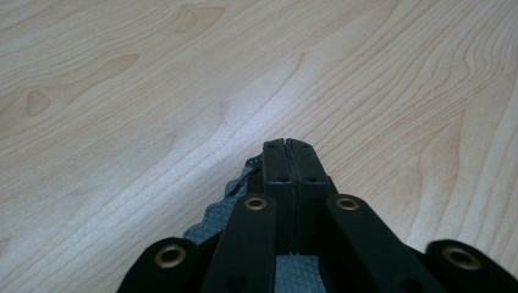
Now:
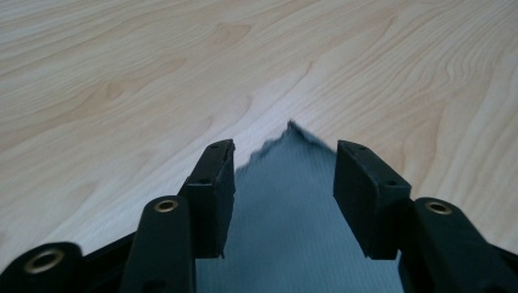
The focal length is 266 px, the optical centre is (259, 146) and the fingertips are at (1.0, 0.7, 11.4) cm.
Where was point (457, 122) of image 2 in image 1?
[482, 128]
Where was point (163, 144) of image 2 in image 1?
[107, 176]
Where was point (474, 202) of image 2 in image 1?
[509, 231]
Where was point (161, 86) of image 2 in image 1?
[105, 93]
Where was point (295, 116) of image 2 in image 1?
[283, 128]
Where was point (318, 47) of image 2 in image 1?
[310, 34]
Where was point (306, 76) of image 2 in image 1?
[296, 73]
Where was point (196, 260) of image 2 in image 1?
out of view
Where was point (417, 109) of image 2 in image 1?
[433, 112]
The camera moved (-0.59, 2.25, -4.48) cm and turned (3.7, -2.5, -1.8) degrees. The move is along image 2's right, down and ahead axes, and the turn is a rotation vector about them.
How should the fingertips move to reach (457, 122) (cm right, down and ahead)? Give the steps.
In image 1: (482, 128)
Lens distortion: small
With the camera's turn undone = (482, 128) rotated by (-3.7, 2.5, 1.8) degrees = (502, 152)
Parallax in x = 502 − 457 = 45 px
Pixels from centre = 502 − 259 = 243 px
Depth = (focal length × move right − pixels from centre × move ahead) ÷ parallax = (266 × (-0.59) − 243 × (-4.48)) ÷ 45 = (-156.94 − (-1088.64)) ÷ 45 = 931.7 ÷ 45 = 20.7 cm
Right of the camera ≈ 15.6 cm
Down from the camera ≈ -1.9 cm
From the fingertips = (right, down, depth) − fingertips = (15.6, -1.9, 20.7) − (1.0, 0.7, 11.4) = (14.6, -2.6, 9.3) cm
Would closing now pinch that exact spot? no
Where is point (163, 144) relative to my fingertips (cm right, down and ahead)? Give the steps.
In image 1: (107, 176)
Lens distortion: small
With the camera's turn undone = (107, 176) rotated by (-3.7, 2.5, 1.8) degrees = (120, 188)
Parallax in y = 188 − 144 = 44 px
Pixels from centre = 188 − 146 = 42 px
Depth = (focal length × move down − pixels from centre × move ahead) ÷ parallax = (266 × 2.25 − 42 × (-4.48)) ÷ 44 = (598.5 − (-188.16)) ÷ 44 = 786.66 ÷ 44 = 17.9 cm
Right of the camera = (x − centre x) × depth ÷ focal length = (163 − 259) × 17.9 ÷ 266 = -6.5 cm
Down from the camera = (y − centre y) × depth ÷ focal length = (144 − 146) × 17.9 ÷ 266 = -0.1 cm
From the fingertips = (right, down, depth) − fingertips = (-6.5, -0.1, 17.9) − (1.0, 0.7, 11.4) = (-7.5, -0.8, 6.5) cm
Would closing now pinch that exact spot? no
